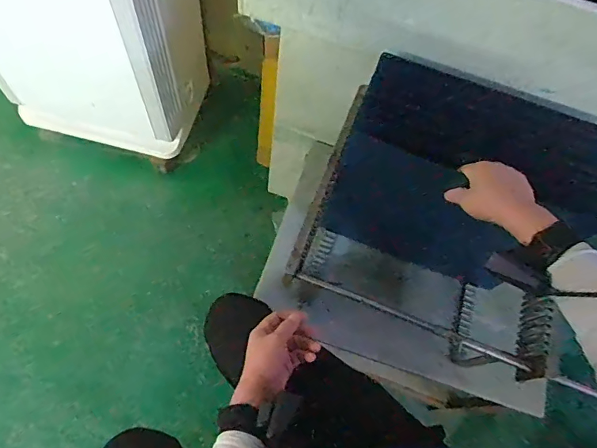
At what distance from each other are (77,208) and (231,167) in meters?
0.579

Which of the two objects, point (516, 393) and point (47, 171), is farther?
point (47, 171)

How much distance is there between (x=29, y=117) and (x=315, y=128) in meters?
1.133

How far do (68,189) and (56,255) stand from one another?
247 mm

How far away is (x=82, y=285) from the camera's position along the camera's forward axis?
4.692 feet

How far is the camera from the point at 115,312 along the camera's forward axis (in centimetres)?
140.6

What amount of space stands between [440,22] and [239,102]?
1.298m

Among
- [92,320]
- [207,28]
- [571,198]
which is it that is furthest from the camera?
[207,28]

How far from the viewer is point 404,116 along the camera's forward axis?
0.805 meters

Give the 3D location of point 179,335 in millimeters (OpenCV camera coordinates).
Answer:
(-395, 368, 1430)

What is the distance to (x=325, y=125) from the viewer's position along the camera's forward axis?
1041 millimetres

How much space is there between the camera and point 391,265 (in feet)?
3.164

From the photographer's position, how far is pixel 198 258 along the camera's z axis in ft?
5.158

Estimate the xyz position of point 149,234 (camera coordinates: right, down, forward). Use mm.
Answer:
(-556, 38, 1612)

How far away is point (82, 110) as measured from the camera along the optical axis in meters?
1.484

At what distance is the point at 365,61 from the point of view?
85.1 cm

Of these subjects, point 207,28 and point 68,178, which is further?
point 207,28

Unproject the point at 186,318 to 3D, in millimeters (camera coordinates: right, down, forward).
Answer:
(-378, 319, 1461)

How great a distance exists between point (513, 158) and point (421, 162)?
0.162 metres

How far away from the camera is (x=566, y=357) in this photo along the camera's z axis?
26.49 inches

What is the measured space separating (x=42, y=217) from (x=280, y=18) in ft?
3.879

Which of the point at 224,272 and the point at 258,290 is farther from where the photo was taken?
the point at 224,272

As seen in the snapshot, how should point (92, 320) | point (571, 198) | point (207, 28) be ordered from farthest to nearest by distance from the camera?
1. point (207, 28)
2. point (92, 320)
3. point (571, 198)
